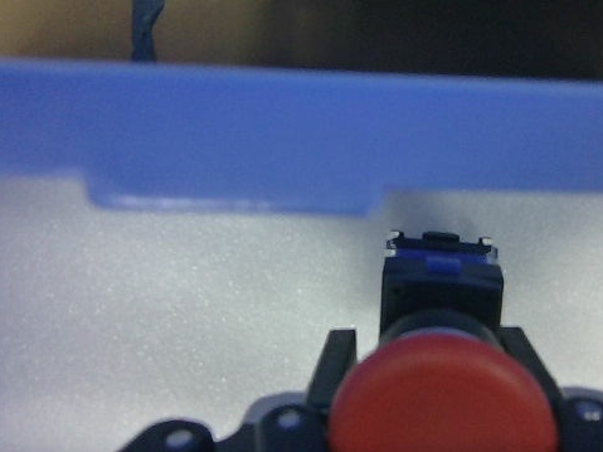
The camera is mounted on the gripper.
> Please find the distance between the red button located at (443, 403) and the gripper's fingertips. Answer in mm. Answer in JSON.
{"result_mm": 54}
